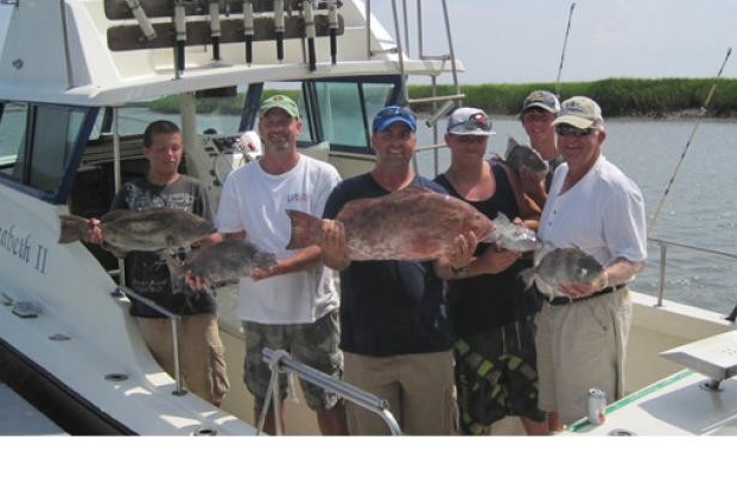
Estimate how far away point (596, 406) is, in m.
3.418
